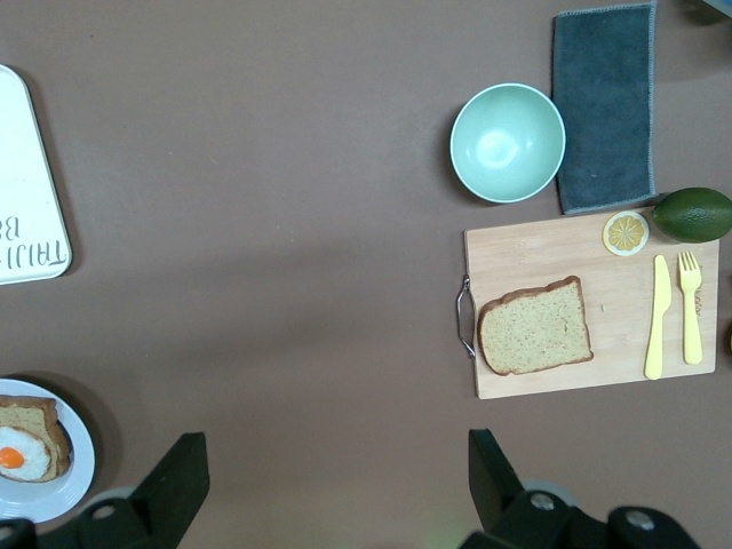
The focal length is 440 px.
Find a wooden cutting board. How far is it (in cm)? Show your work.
Position in the image: (511, 257)
Edge pixels: (587, 215), (604, 384)
Span in the image = √((604 − 587)² + (384 − 215)²) = 170 px
Actual span ≈ 23.7 cm
Depth = focal length × actual span ÷ span in the image = 440 × 23.7 ÷ 170 = 61.3 cm
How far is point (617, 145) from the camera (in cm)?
55.5
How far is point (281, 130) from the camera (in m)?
0.55
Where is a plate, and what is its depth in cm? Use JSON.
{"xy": [24, 500], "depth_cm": 62.2}
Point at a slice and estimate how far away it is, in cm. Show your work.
Position in the image: (532, 331)
Edge pixels: (478, 339), (584, 317)
Span in the image = √((584 − 478)² + (339 − 317)²) = 108 px
Actual span ≈ 14.8 cm
Depth = focal length × actual span ÷ span in the image = 440 × 14.8 ÷ 108 = 60.3 cm
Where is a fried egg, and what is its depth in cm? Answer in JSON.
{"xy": [24, 452], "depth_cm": 58.8}
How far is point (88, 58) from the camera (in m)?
0.54
